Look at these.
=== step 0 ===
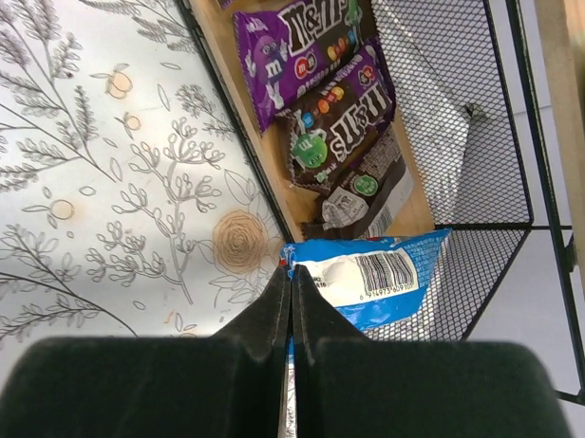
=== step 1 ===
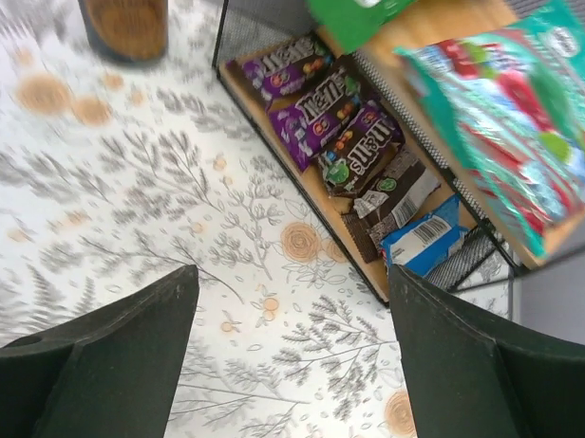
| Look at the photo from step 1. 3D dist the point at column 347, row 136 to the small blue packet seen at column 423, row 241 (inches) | 4.8 |
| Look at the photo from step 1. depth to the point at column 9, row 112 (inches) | 12.4 |
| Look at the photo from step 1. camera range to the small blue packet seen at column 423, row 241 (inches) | 13.4 |
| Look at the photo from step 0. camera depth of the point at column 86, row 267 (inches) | 6.9 |
